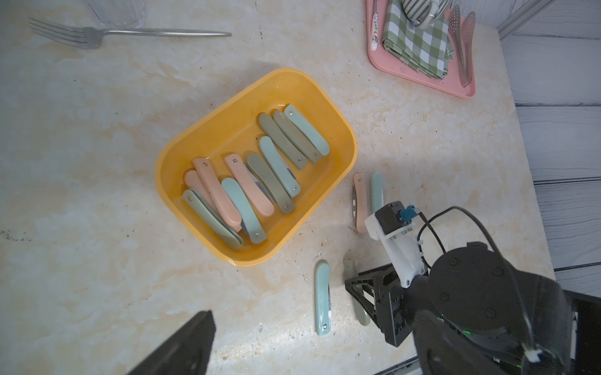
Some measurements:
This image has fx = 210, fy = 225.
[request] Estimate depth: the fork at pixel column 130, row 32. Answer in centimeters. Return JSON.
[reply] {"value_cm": 28.4}
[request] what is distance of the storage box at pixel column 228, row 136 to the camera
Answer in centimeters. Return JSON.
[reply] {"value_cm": 30.2}
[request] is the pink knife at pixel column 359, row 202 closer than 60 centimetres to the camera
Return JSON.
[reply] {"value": true}
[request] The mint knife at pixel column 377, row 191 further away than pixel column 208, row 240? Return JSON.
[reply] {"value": true}
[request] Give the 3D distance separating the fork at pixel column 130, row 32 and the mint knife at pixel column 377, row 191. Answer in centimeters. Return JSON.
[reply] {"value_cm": 42.9}
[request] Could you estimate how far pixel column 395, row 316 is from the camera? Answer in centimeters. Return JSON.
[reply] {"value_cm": 23.4}
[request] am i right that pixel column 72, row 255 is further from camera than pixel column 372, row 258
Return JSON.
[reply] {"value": false}
